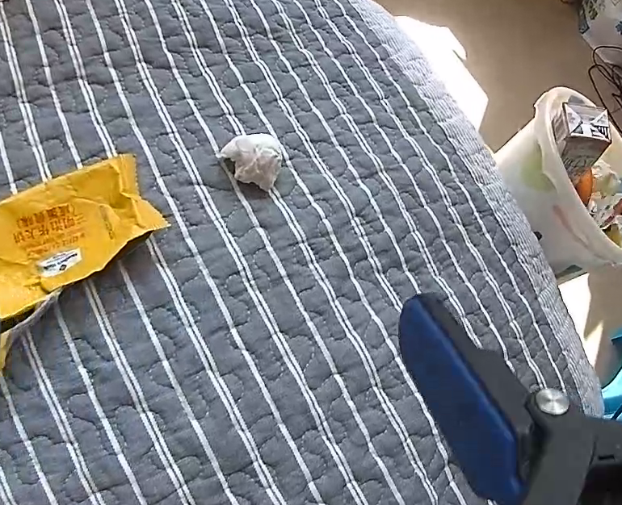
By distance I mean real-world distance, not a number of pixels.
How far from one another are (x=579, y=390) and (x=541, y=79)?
2.723 ft

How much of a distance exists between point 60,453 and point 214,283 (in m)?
0.124

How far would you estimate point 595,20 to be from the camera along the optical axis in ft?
3.703

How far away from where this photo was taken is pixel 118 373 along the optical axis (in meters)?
0.235

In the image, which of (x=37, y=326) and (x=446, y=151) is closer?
(x=37, y=326)

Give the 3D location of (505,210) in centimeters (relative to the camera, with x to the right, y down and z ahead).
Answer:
(15.8, -2.8, 38.3)

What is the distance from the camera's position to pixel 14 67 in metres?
0.255

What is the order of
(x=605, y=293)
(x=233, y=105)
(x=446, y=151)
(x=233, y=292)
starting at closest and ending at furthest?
(x=233, y=292) → (x=233, y=105) → (x=446, y=151) → (x=605, y=293)

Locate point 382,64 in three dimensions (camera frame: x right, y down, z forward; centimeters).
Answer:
(6.2, -14.8, 38.1)

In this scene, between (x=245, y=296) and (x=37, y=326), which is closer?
(x=37, y=326)

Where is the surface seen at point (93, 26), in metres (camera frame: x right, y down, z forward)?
(-0.141, -0.149, 0.284)

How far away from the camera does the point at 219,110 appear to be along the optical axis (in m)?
0.309

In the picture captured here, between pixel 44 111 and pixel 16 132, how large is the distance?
0.023 metres

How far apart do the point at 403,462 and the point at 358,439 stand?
0.035m

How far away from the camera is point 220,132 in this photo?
304 millimetres

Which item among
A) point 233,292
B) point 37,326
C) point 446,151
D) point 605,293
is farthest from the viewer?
point 605,293

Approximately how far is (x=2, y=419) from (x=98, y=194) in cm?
13.2

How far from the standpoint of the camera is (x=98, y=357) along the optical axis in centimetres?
23.3

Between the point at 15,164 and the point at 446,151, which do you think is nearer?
the point at 15,164

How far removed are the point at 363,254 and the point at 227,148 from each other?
0.355 ft

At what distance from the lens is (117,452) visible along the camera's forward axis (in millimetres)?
223

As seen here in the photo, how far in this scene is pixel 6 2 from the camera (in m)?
0.260

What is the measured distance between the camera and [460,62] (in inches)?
34.09
